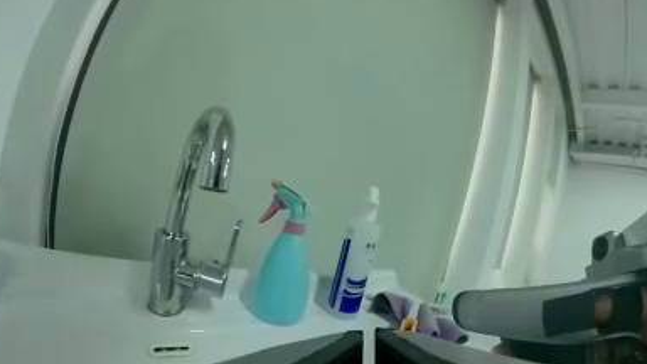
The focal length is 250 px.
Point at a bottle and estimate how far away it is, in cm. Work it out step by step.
Location: (277, 265)
Edge pixels: (275, 324), (295, 193)
Size in the image = √((295 - 275)² + (324 - 193)²) = 133 px
Real size ≈ 19.6 cm
Distance from the camera = focal length · real size / size in the image = 250 · 19.6 / 133 = 36.8 cm
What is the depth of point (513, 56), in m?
1.266
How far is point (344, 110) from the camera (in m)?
0.717
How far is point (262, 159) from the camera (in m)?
0.588
